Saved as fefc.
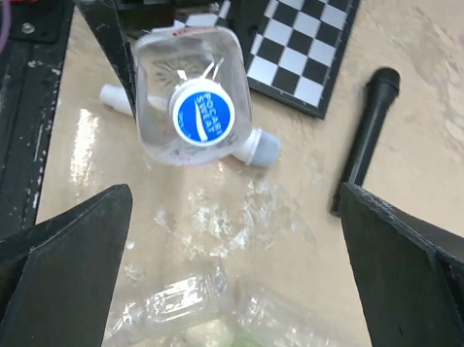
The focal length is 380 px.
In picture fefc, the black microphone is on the right.
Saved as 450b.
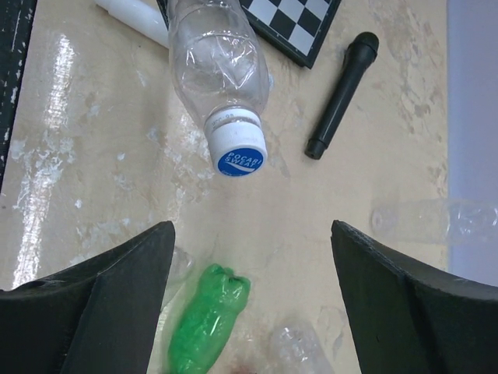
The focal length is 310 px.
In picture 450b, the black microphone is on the right.
